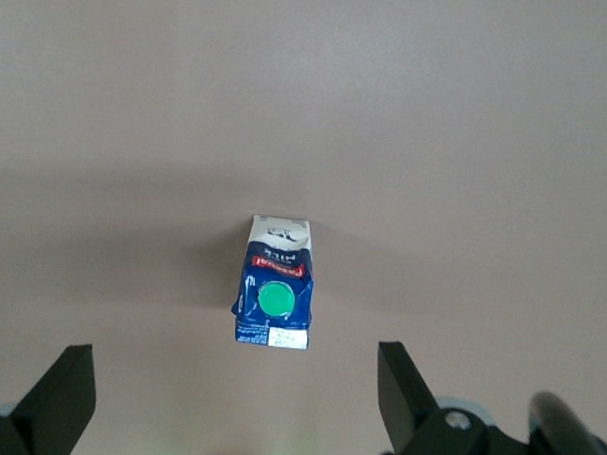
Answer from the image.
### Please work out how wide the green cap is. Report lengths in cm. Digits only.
3.4

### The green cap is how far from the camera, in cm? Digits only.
46.6

